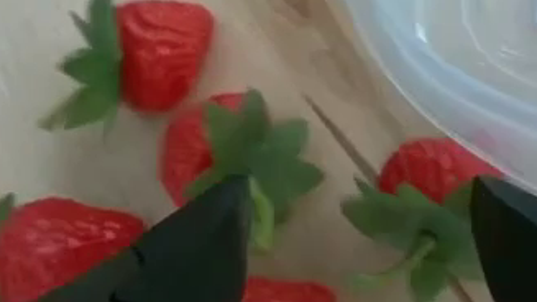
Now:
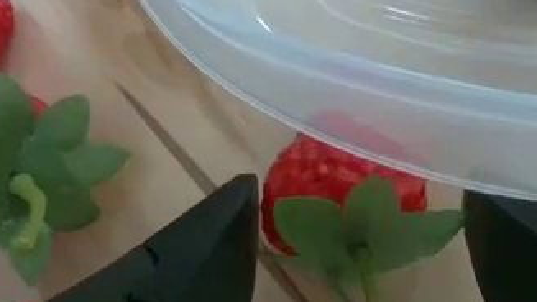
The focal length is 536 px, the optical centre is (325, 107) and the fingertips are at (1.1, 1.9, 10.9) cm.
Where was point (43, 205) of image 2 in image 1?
[271, 213]
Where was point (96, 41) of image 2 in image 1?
[284, 55]
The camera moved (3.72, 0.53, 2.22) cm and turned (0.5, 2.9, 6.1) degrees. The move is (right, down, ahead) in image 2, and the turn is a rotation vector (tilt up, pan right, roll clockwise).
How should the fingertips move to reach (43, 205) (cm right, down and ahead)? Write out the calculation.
Match in image 1: (271, 213)
Lens distortion: small
Without the rotation = (271, 213) rotated by (-0.5, -2.9, -6.1) degrees = (255, 225)
Shift in x = 255 − 43 = 212 px
Pixels from centre = 255 − 325 = -70 px
Depth = (focal length × move right − pixels from centre × move ahead) / shift = (536 × 3.72 − (-70) × 2.22) / 212 = (1993.92 − (-155.4)) / 212 = 2149.32 / 212 = 10.1 cm
Right of the camera = (x − centre x) × depth / focal length = (43 − 325) × 10.1 / 536 = -5.3 cm
Down from the camera = (y − centre y) × depth / focal length = (205 − 107) × 10.1 / 536 = 1.8 cm
From the fingertips = (right, down, depth) − fingertips = (-5.3, 1.8, 10.1) − (1.1, 1.9, 10.9) = (-6.4, -0.1, -0.8) cm
Would closing now pinch that exact spot? no
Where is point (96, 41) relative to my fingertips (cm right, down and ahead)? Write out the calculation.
Match in image 1: (284, 55)
Lens distortion: small
Without the rotation = (284, 55) rotated by (-0.5, -2.9, -6.1) degrees = (252, 66)
Shift in x = 252 − 96 = 156 px
Pixels from centre = 252 − 325 = -73 px
Depth = (focal length × move right − pixels from centre × move ahead) / shift = (536 × 3.72 − (-73) × 2.22) / 156 = (1993.92 − (-162.06)) / 156 = 2155.98 / 156 = 13.8 cm
Right of the camera = (x − centre x) × depth / focal length = (96 − 325) × 13.8 / 536 = -5.9 cm
Down from the camera = (y − centre y) × depth / focal length = (41 − 107) × 13.8 / 536 = -1.7 cm
From the fingertips = (right, down, depth) − fingertips = (-5.9, -1.7, 13.8) − (1.1, 1.9, 10.9) = (-7.0, -3.6, 2.9) cm
Would closing now pinch that exact spot? no
